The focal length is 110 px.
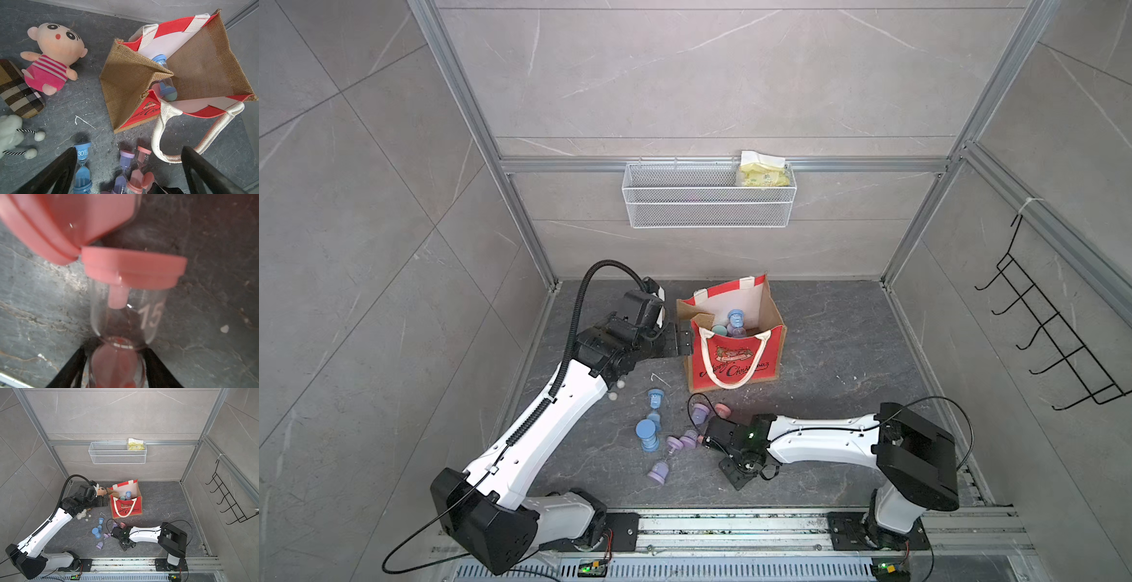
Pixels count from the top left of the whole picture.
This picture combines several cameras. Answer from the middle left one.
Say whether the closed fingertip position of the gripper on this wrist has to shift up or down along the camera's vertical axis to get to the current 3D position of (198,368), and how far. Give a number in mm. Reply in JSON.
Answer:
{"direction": "down", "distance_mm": 19}

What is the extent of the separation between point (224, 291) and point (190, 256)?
0.124 ft

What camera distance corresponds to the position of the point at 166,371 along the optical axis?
0.07 m

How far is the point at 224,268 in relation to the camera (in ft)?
0.27

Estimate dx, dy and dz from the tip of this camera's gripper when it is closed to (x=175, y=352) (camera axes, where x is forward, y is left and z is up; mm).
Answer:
(9, -51, -1)

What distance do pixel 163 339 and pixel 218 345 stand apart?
0.05 metres

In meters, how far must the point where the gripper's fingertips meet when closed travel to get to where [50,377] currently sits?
0.07

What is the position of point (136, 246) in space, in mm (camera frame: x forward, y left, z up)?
(70, -4, 26)

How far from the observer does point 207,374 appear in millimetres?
117

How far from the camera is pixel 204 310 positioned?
0.303ft

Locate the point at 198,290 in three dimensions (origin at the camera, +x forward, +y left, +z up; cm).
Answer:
(8.6, -4.9, 0.1)

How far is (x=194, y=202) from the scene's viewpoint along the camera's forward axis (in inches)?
2.67

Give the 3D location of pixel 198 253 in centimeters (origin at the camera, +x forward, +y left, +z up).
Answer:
(7.8, -4.5, 2.3)

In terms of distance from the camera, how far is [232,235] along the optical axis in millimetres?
77

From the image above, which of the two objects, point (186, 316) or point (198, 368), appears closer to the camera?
point (186, 316)

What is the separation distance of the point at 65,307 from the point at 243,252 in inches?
5.02

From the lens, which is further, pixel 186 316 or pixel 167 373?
pixel 186 316

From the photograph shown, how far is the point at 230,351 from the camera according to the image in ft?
0.36

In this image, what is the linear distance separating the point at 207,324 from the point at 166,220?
0.269 ft

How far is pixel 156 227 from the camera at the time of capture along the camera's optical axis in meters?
0.07

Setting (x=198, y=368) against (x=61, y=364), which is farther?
(x=198, y=368)

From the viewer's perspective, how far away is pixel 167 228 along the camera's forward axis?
7.0 centimetres

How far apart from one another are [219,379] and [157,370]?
0.316 ft

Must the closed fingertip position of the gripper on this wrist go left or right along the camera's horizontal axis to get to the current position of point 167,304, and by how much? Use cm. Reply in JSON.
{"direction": "right", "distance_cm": 3.9}

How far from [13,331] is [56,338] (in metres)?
0.03
